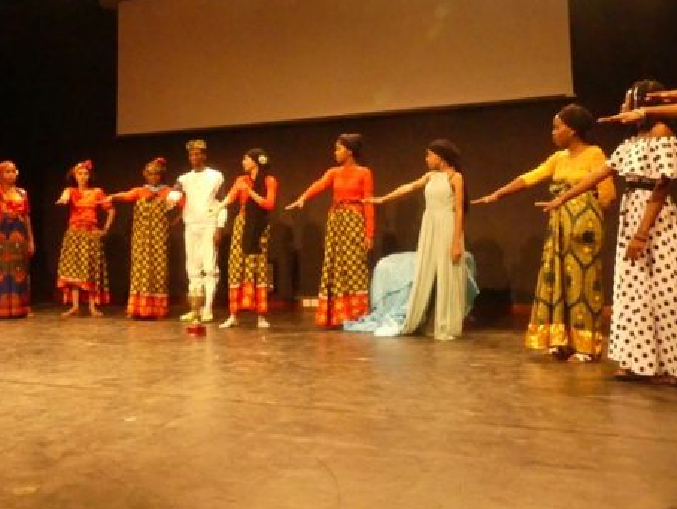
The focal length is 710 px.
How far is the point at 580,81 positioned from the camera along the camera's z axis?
6.00 meters

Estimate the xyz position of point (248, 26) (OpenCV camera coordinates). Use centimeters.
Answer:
(-93, -234, 712)

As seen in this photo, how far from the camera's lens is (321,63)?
6.82m

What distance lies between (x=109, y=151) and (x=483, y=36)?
14.9ft

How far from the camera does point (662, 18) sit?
5556mm

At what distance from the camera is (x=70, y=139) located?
8.47 meters

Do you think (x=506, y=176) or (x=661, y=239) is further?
(x=506, y=176)

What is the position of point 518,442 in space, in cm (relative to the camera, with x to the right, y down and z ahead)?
(61, 64, 251)

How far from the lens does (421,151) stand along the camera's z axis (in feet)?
22.1

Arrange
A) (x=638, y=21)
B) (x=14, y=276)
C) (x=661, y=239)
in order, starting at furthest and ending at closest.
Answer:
1. (x=14, y=276)
2. (x=638, y=21)
3. (x=661, y=239)

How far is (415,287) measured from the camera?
5319 mm

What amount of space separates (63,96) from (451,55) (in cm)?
489

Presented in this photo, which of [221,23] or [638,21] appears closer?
[638,21]

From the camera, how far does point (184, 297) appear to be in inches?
314

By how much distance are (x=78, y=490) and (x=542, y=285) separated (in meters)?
2.96

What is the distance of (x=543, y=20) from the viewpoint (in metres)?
5.87

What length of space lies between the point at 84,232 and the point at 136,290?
888 mm

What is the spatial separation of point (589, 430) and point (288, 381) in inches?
58.4

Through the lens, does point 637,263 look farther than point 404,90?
No

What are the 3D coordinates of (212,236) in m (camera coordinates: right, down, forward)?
(-1.07, -0.15, 6.01)

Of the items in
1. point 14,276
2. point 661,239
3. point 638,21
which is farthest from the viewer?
point 14,276

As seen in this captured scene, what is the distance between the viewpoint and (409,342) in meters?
4.98

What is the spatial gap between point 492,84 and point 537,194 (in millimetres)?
1053
